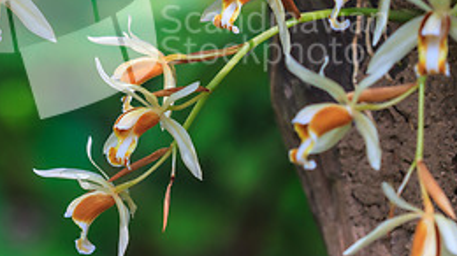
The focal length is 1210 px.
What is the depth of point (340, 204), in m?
0.461
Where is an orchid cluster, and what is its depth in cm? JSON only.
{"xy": [322, 114], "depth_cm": 31.3}
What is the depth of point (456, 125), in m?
0.408
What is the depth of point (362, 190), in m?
0.449
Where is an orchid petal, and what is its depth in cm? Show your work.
Position in the image: (380, 232)
Edge pixels: (343, 255), (419, 214)
Size in the image = √((419 − 343)² + (255 − 214)²) = 86 px
Actual size ≈ 2.2 cm
Distance = focal length × actual size / size in the image = 1210 × 2.2 / 86 = 31.0 cm
